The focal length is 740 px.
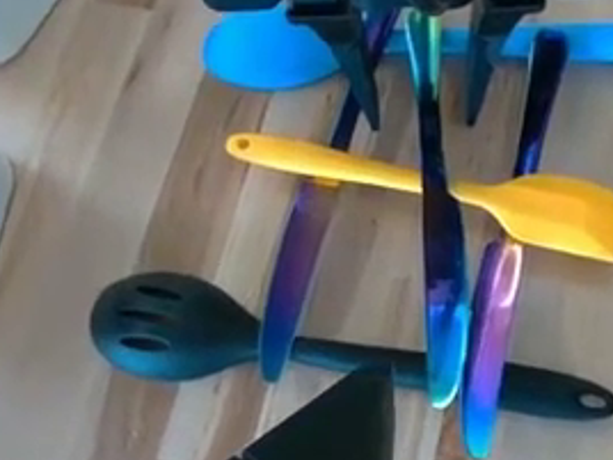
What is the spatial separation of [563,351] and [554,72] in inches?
5.93

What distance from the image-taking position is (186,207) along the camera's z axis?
42.1 cm

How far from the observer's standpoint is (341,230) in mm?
397

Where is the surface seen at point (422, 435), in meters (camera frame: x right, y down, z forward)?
(0.055, 0.099, 0.348)

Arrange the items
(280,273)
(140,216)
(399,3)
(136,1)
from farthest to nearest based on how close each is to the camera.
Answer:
(136,1), (140,216), (280,273), (399,3)

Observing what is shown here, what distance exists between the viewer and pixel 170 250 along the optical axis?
16.28 inches

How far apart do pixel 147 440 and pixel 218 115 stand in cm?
18.0

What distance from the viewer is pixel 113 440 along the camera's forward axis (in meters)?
0.381

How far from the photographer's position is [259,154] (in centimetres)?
39.7

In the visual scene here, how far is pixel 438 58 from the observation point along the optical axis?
15.75 inches

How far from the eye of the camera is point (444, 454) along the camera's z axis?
1.123ft

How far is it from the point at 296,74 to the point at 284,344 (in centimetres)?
15.7

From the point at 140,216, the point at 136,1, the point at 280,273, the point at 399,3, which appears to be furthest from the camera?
the point at 136,1

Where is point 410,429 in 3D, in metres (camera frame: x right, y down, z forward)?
(0.050, 0.096, 0.351)

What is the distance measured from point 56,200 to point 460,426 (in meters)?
0.254

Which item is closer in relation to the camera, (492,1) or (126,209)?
(492,1)

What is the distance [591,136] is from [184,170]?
224 millimetres

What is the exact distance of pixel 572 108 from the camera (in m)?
0.394

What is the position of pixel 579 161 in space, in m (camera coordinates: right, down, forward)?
(0.146, -0.037, 0.382)

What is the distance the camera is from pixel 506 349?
0.341 meters

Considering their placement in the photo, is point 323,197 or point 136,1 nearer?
point 323,197

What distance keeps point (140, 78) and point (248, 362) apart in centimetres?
18.3
